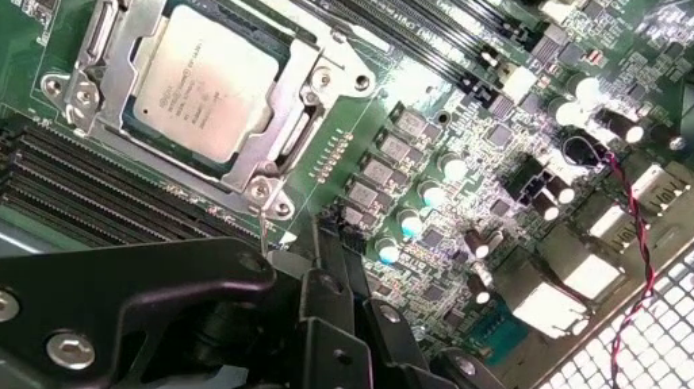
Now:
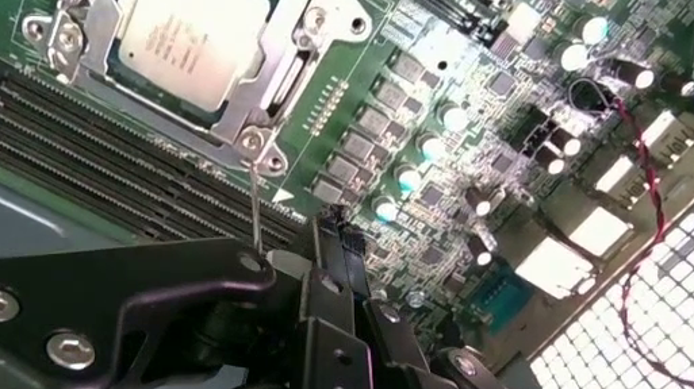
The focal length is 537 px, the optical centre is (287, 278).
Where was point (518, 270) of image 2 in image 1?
[515, 312]
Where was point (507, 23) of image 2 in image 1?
[505, 85]
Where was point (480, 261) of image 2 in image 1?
[479, 300]
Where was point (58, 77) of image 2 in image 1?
[75, 131]
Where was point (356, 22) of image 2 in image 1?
[360, 79]
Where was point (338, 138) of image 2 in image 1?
[343, 185]
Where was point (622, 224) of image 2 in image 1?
[614, 269]
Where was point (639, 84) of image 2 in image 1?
[629, 139]
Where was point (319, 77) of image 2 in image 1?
[325, 130]
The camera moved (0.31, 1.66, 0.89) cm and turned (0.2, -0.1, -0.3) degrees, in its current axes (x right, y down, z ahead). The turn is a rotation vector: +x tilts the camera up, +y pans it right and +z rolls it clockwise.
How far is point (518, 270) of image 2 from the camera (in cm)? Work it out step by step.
Same point in image 1: (515, 312)
Lens distortion: small
Corrected for the turn = (515, 312) rotated by (-0.2, 0.1, 0.3) degrees = (516, 315)
Shift in y = 315 - 270 = 45 px
Pixels from centre = 315 - 278 = 37 px
Depth = (focal length * move down - pixels from centre * move ahead) / shift = (537 * 1.66 - 37 * 0.89) / 45 = (891.42 - 32.93) / 45 = 858.49 / 45 = 19.1 cm
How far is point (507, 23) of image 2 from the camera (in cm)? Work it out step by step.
Same point in image 1: (505, 85)
Lens distortion: small
Corrected for the turn = (505, 85) rotated by (-0.2, 0.1, 0.3) degrees = (507, 88)
Shift in y = 88 - 23 = 65 px
Pixels from centre = 88 - 278 = -190 px
Depth = (focal length * move down - pixels from centre * move ahead) / shift = (537 * 1.66 - (-190) * 0.89) / 65 = (891.42 - (-169.1)) / 65 = 1060.52 / 65 = 16.3 cm
